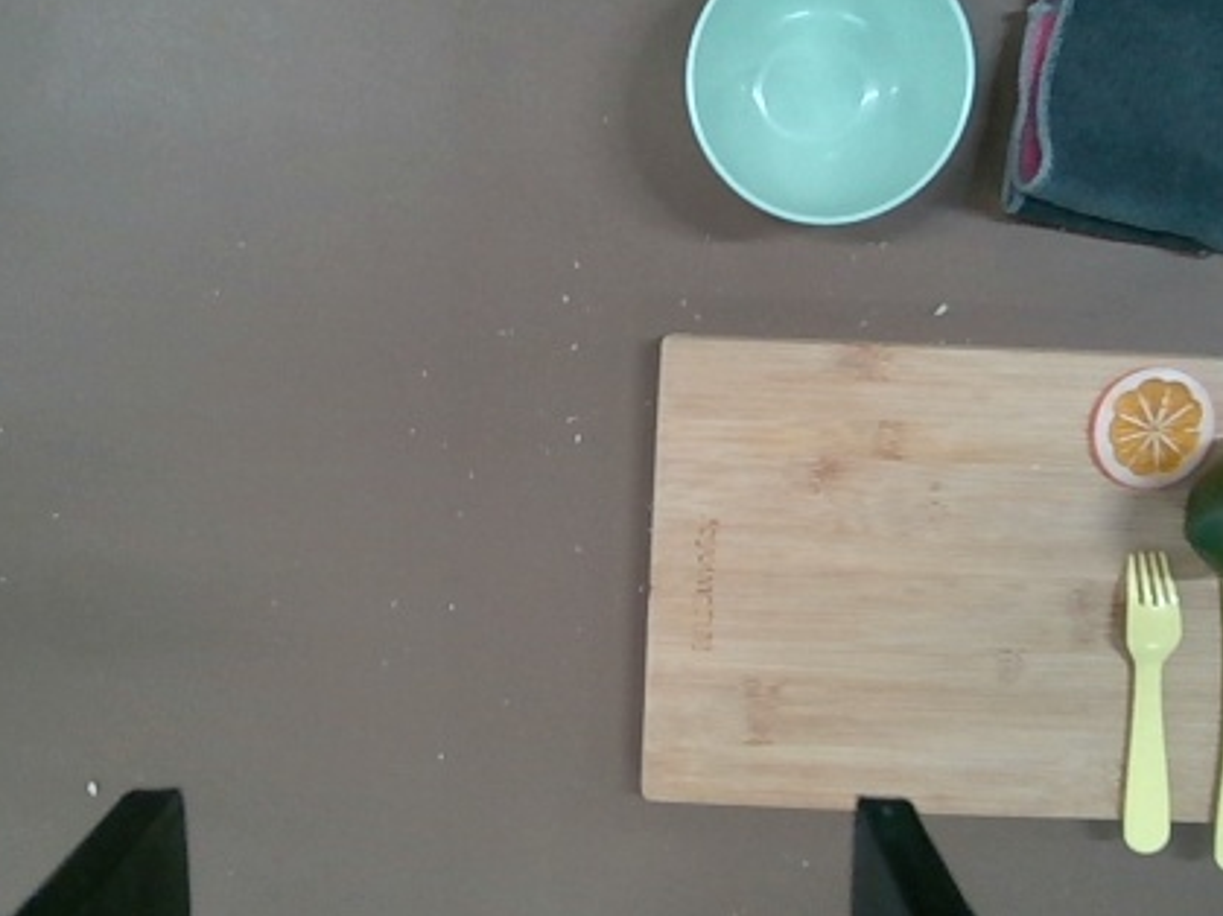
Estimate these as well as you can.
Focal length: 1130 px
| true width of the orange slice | 5.6 cm |
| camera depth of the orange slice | 52.3 cm |
